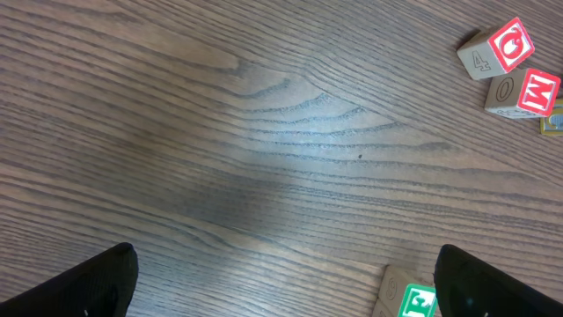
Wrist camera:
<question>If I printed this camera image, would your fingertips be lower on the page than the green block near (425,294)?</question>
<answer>No</answer>
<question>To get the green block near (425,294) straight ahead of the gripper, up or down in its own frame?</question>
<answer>Down</answer>
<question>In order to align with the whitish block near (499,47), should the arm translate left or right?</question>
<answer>Right</answer>
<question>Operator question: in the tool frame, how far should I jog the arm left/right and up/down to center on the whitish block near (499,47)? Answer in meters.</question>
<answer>Right by 0.158m and up by 0.055m</answer>
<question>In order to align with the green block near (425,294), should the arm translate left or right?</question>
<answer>Right</answer>
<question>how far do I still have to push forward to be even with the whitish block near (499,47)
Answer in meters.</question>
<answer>~0.150m</answer>
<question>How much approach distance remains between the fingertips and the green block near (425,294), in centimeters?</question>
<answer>~7.8cm</answer>
